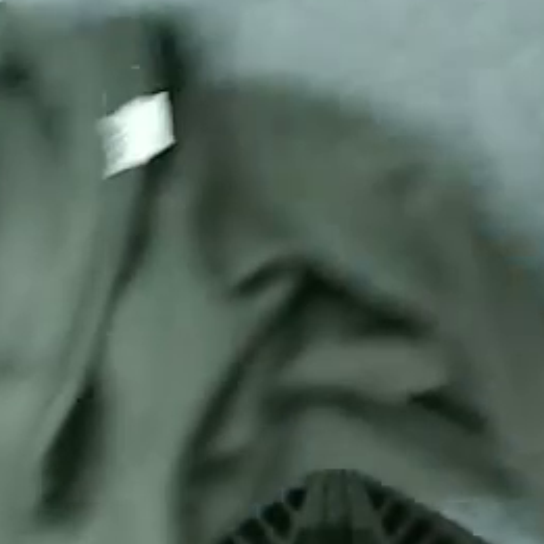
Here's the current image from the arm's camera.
**Range to the olive shirt?**
roughly 9 inches

**What depth does the camera see the white label at (136, 132) at?**
roughly 9 inches

